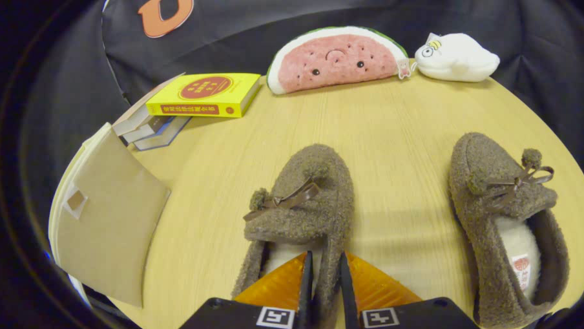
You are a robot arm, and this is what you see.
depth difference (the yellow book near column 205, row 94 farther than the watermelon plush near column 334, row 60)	8 cm.
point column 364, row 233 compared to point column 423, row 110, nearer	Point column 364, row 233.
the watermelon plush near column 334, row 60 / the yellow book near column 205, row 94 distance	31 cm.
